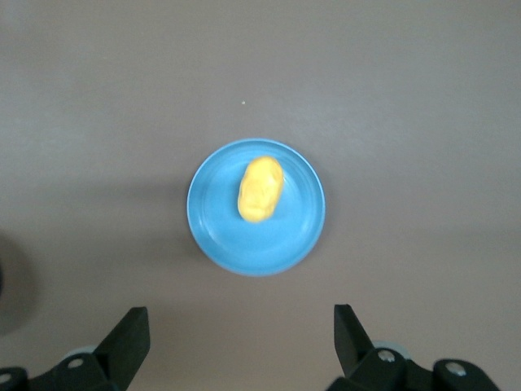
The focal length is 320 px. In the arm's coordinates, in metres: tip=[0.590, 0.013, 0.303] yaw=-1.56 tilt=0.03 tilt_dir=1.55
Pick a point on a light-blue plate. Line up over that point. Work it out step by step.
Light-blue plate: at (266, 248)
Where the gripper would land: (258, 219)
Offset right in the image ≈ 0.009 m
Offset up in the image ≈ -0.051 m
Image right, in the arm's axes = (cos(yaw), sin(yaw)) = (cos(-1.56), sin(-1.56)) = (0.011, -1.000)
Image up, in the arm's axes = (-sin(yaw), cos(yaw)) = (1.000, 0.011)
Move = offset right × image right + offset up × image up = 0.009 × (0.011, -1.000) + (-0.051) × (1.000, 0.011) = (-0.051, -0.010) m
Target = tip + move = (0.590, 0.013) + (-0.051, -0.010) = (0.539, 0.003) m
Length of the move = √((-0.051)² + (-0.010)²) = 0.052 m
Lined up already (within 0.02 m)? 0.052 ≥ 0.02, so no
